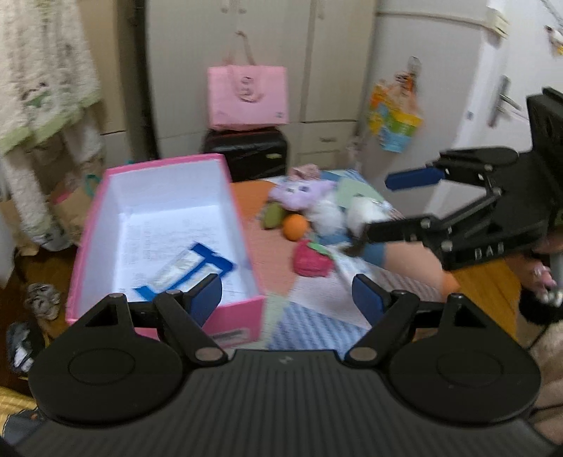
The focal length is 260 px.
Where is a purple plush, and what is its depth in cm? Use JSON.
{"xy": [303, 193], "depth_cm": 42.5}
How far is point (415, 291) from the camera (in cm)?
37.7
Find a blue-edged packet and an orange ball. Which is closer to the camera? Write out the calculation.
Blue-edged packet: at (190, 264), depth ≈ 35.8 cm
Orange ball: at (295, 227), depth ≈ 42.4 cm
Compare the depths: 35.8 < 42.4
Closer to the camera: blue-edged packet
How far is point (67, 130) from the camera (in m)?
0.78
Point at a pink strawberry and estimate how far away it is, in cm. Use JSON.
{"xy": [311, 260], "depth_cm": 37.5}
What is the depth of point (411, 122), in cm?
90.2
